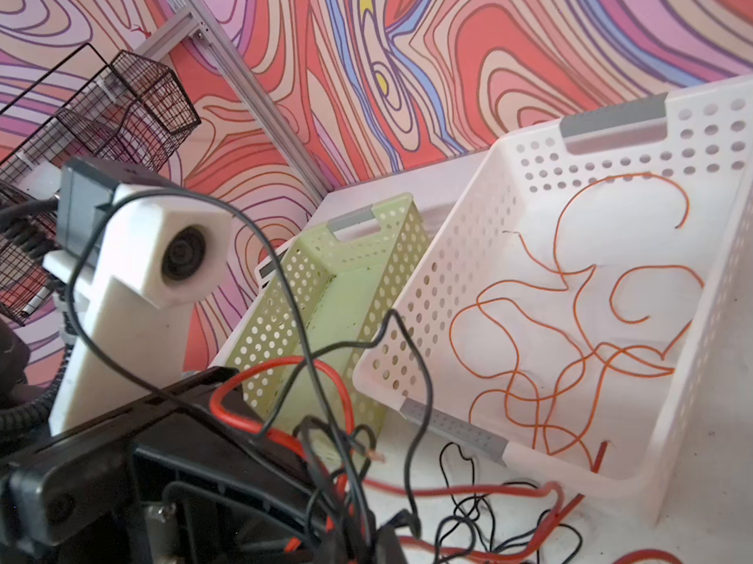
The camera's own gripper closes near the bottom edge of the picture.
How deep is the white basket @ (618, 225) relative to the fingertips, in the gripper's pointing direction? About 11.5 in.
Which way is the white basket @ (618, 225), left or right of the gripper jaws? Going by the photo, right.
